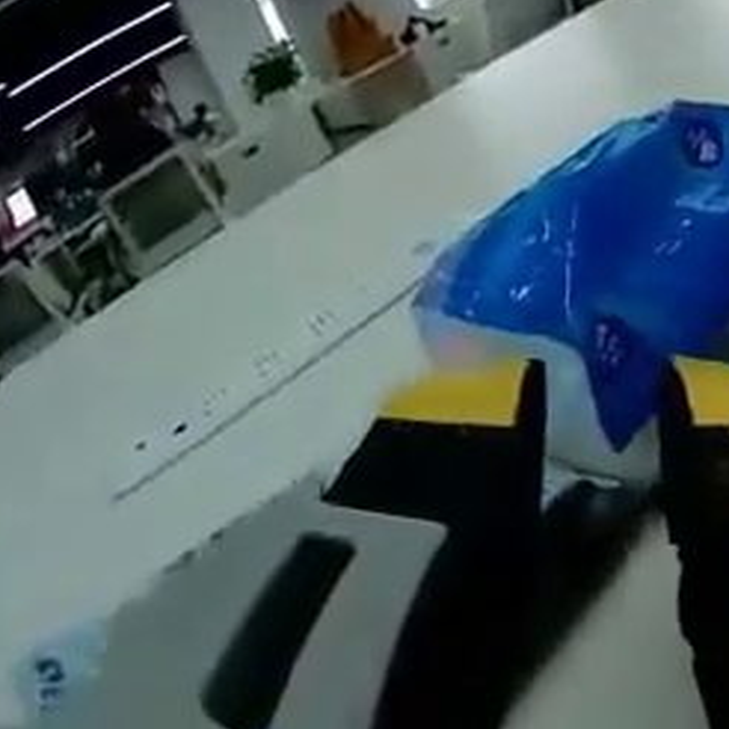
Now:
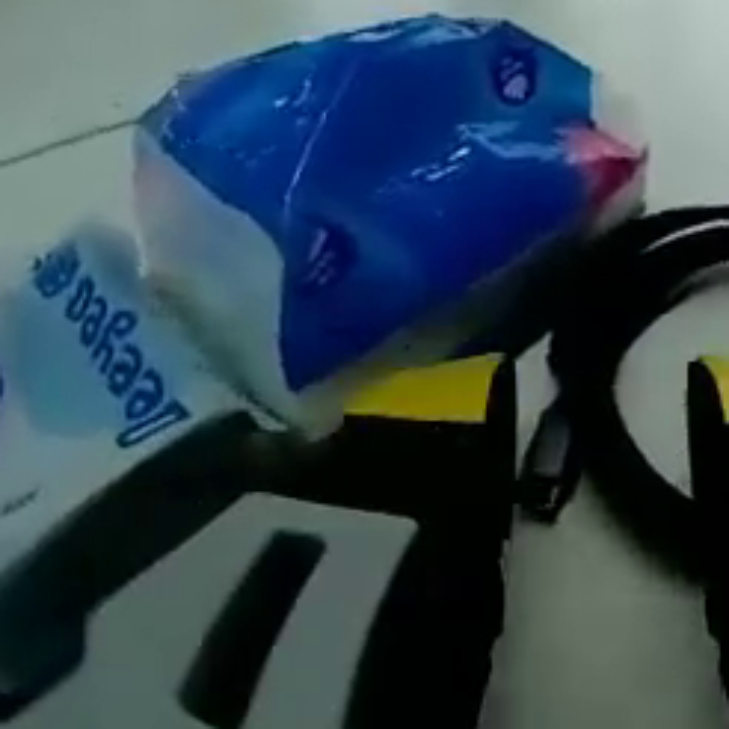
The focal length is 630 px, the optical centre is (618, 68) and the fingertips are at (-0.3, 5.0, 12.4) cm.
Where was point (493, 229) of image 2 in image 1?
out of view
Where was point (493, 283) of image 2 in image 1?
out of view
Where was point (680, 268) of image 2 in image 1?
out of view
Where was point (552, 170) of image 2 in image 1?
out of view
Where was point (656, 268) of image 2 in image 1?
out of view
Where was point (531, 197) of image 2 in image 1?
out of view
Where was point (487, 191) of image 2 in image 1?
[717, 243]
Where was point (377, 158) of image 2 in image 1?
[624, 253]
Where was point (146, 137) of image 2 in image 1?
[426, 312]
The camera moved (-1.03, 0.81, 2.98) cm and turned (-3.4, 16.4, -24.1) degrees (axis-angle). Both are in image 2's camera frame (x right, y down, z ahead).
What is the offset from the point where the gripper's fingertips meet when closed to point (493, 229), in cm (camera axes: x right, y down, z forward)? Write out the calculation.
Match in image 1: out of view, so can't triangulate
Depth by eye ≈ 15.5 cm
Right of the camera ≈ -3.2 cm
Down from the camera ≈ 4.1 cm
From the fingertips = (right, down, depth) - fingertips = (-3.2, 4.1, 15.5) - (-0.3, 5.0, 12.4) = (-2.9, -0.9, 3.1) cm
Between the fingers? no
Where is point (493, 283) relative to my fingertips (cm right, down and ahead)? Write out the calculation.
Match in image 1: out of view, so can't triangulate
Depth by eye ≈ 15.1 cm
Right of the camera ≈ -3.2 cm
Down from the camera ≈ 5.4 cm
From the fingertips = (right, down, depth) - fingertips = (-3.2, 5.4, 15.1) - (-0.3, 5.0, 12.4) = (-2.9, 0.4, 2.7) cm
Between the fingers? no
